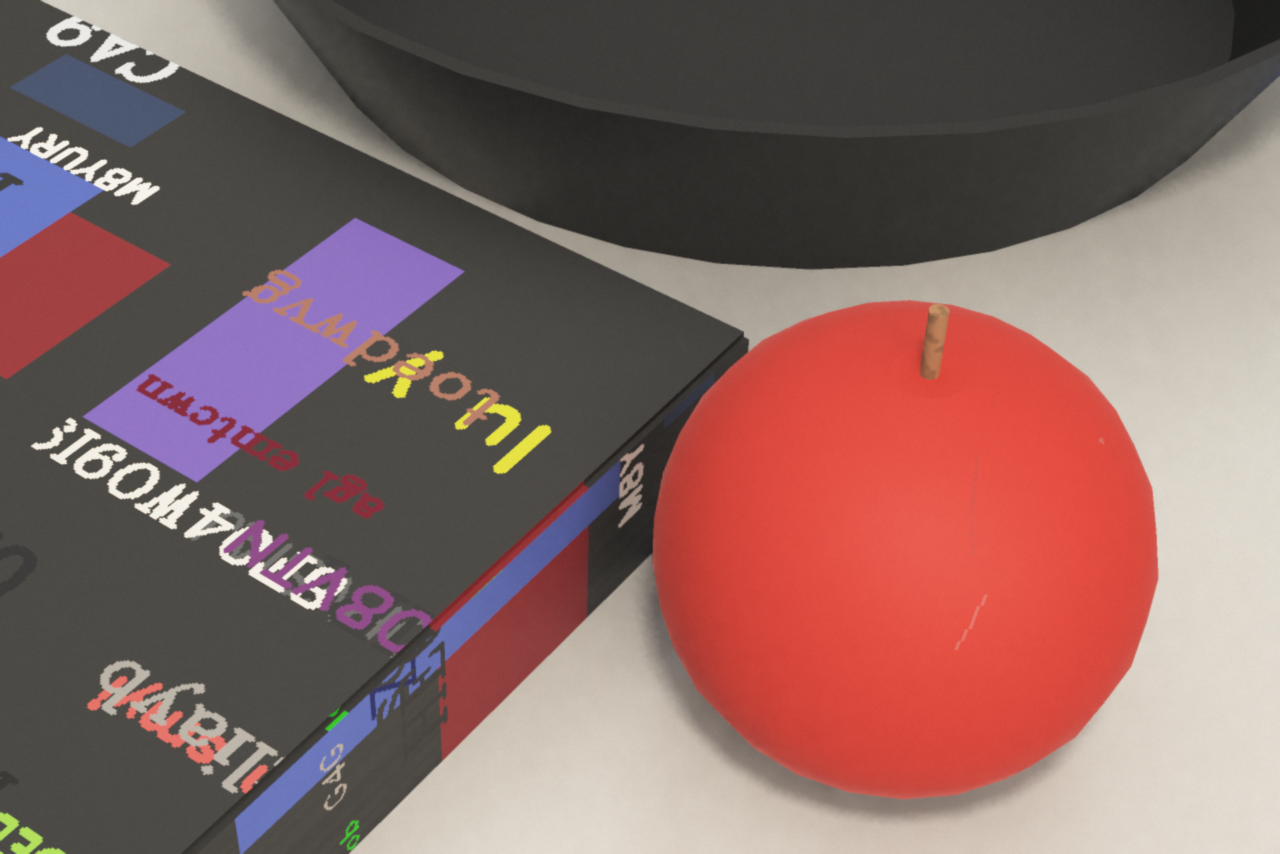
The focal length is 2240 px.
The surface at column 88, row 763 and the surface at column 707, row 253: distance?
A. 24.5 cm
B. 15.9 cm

B

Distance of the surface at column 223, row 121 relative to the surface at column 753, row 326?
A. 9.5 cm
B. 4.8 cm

A

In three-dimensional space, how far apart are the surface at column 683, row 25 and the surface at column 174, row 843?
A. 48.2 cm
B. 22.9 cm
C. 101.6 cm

B

